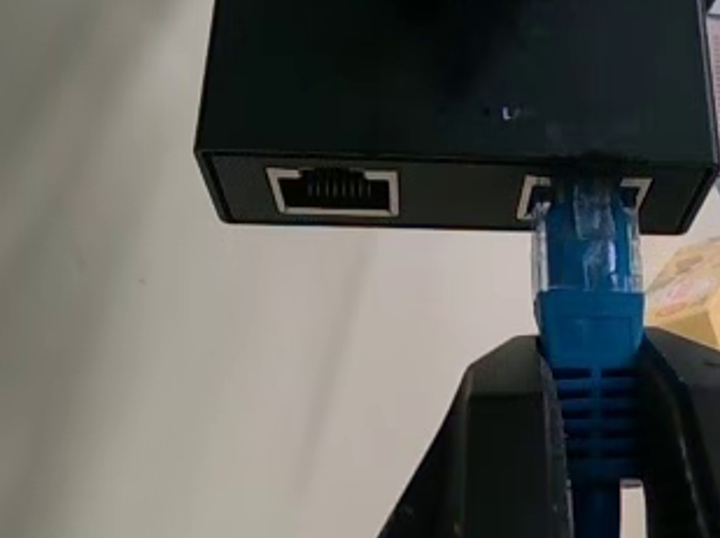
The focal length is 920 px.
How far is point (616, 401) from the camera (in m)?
0.092
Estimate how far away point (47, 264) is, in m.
0.196
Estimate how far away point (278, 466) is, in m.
0.244
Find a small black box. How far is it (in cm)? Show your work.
Location: (371, 98)
Opposite edges: (213, 26), (705, 38)
Size in pixels = √((705 - 213)² + (38 - 26)²) = 492 px
Actual size ≈ 5.9 cm
Depth = focal length × actual size / size in pixels = 920 × 5.9 / 492 = 11.0 cm
